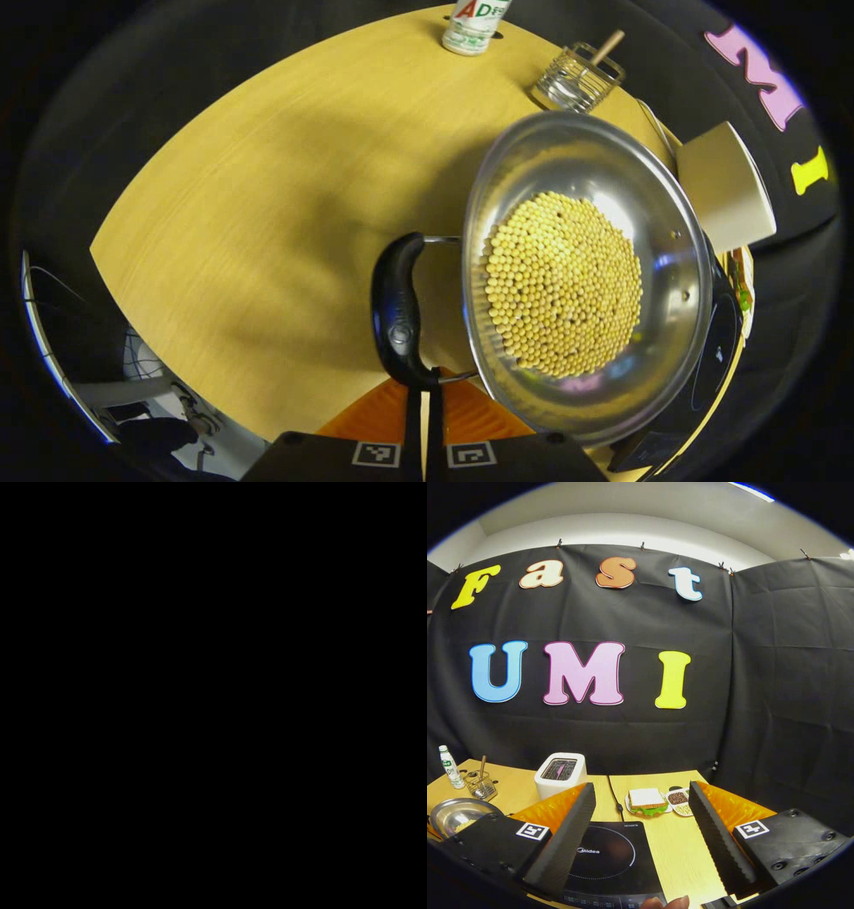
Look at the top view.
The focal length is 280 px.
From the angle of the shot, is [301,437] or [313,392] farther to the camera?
[313,392]

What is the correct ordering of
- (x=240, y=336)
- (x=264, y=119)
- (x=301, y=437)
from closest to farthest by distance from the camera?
(x=301, y=437) → (x=240, y=336) → (x=264, y=119)

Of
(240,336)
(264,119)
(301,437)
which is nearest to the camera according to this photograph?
(301,437)

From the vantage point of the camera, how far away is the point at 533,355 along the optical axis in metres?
0.18

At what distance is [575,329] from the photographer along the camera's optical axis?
0.627 feet

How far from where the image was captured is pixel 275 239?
169 mm

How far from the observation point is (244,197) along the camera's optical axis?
17.2 cm

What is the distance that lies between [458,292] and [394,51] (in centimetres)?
32.5

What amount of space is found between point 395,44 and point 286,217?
29.9cm

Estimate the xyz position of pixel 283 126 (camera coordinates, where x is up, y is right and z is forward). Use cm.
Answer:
(11.4, -12.5, 19.9)

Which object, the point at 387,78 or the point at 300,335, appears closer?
the point at 300,335

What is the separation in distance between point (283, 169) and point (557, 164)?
0.23 m

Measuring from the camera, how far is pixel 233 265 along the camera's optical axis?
0.16m

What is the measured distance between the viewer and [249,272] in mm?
158

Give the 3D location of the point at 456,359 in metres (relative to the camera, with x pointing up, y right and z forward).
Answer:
(-0.092, 0.021, 0.171)

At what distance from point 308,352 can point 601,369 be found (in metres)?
0.24

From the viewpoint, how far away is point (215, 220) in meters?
0.16

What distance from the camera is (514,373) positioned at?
6.68 inches

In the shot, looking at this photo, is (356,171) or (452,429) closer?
(452,429)

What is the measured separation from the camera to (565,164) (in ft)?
0.73

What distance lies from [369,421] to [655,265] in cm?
29.9

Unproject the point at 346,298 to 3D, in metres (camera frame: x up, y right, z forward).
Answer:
(-0.042, -0.051, 0.169)

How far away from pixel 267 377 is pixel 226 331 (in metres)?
0.04
